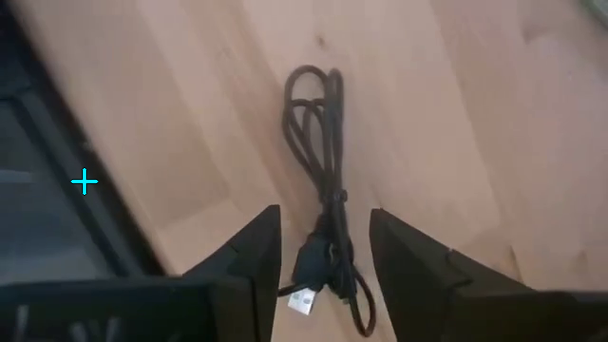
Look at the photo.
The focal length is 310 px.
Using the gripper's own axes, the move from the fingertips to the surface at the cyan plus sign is 4.3 inches to the left, 0.1 inches up and 1.3 inches forward.
